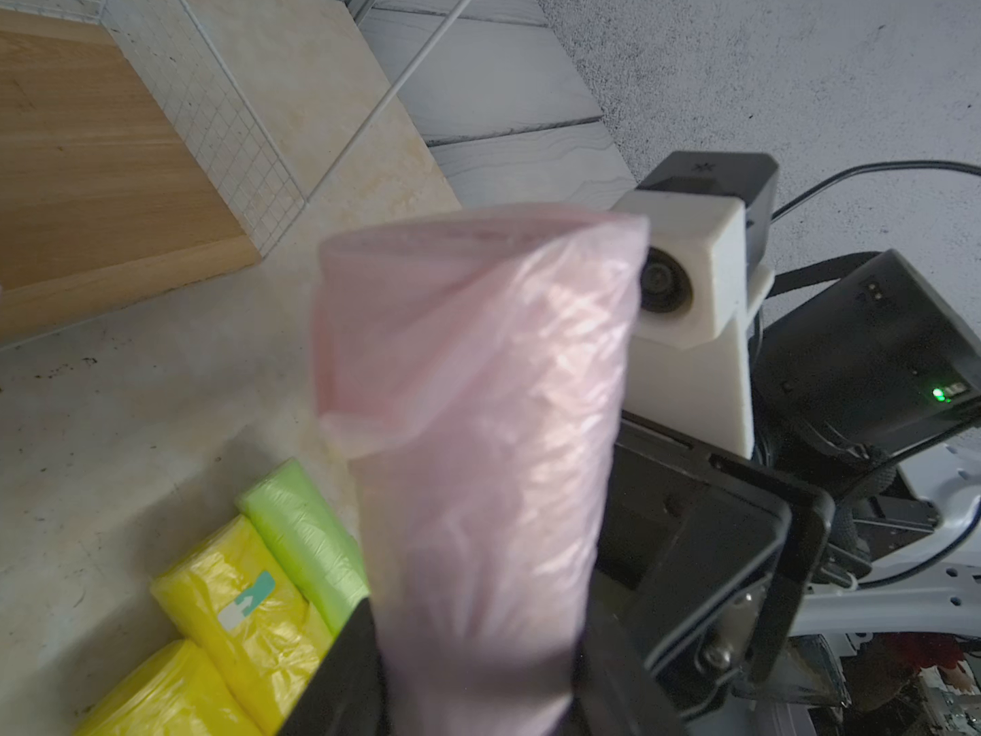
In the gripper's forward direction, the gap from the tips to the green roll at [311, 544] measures 12 cm.
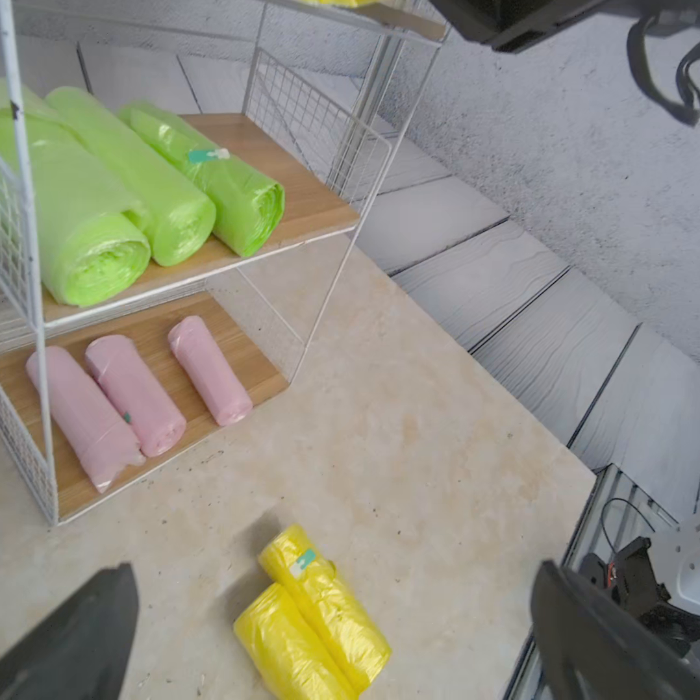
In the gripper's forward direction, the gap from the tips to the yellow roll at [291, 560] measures 21 cm.
